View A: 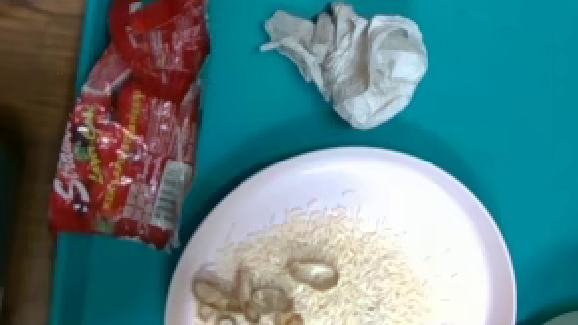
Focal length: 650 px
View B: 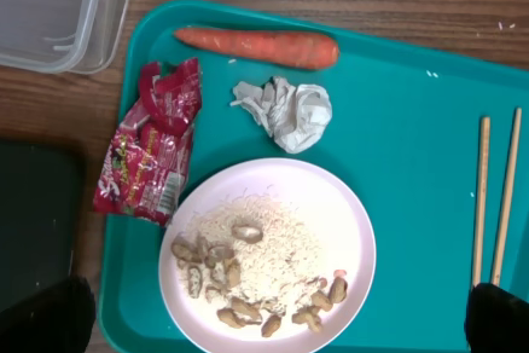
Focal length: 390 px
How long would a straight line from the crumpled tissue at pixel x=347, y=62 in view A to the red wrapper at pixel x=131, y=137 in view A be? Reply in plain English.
As the crow flies, the crumpled tissue at pixel x=347, y=62 in view A to the red wrapper at pixel x=131, y=137 in view A is 4.2 inches.
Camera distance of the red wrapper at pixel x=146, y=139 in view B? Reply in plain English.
Along the camera's viewing axis, the red wrapper at pixel x=146, y=139 in view B is 11.8 inches out.
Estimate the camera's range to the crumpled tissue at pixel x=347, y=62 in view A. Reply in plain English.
Along the camera's viewing axis, the crumpled tissue at pixel x=347, y=62 in view A is 12.0 inches out.
